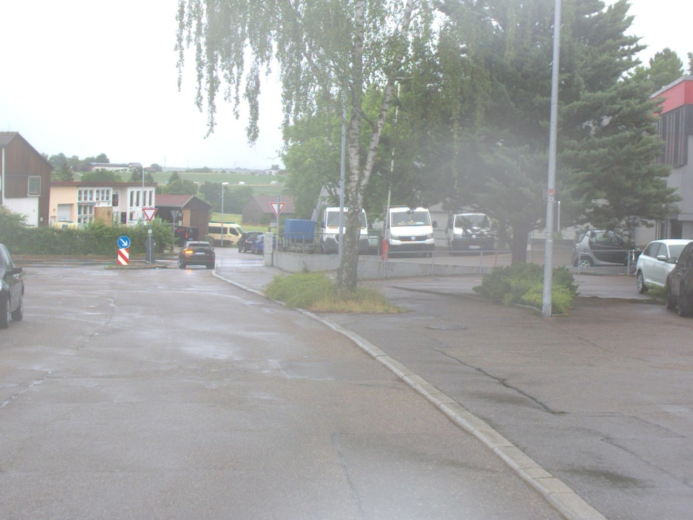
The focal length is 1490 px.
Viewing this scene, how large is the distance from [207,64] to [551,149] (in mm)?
7962

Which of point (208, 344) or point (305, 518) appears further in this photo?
point (208, 344)

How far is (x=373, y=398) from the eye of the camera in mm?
15222

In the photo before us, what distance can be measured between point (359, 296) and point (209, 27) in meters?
6.79

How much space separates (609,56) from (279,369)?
17.1 metres

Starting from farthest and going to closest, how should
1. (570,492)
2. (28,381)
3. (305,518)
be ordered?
1. (28,381)
2. (570,492)
3. (305,518)

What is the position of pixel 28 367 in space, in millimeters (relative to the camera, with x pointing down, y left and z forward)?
(1302, 3902, 18209)

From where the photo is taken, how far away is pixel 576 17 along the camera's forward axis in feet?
104

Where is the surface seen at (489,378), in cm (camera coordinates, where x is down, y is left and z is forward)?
(133, -162, 1689)

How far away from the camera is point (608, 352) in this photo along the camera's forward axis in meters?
21.4

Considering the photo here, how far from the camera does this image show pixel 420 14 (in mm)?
32437

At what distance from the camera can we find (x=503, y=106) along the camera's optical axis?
109 feet

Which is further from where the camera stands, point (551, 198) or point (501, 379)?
point (551, 198)

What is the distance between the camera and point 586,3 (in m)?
31.7

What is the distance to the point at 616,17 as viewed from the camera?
3333 cm

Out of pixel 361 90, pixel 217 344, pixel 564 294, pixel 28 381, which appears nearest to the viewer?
pixel 28 381

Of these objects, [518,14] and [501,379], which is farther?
[518,14]

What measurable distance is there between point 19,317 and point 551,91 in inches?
525

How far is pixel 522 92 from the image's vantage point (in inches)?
1324

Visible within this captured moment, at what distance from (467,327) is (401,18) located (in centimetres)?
808

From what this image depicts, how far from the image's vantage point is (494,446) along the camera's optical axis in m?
11.1

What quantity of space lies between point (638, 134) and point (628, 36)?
2.20 m

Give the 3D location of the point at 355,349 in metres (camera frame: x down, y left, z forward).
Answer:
(1.31, -0.13, 22.06)
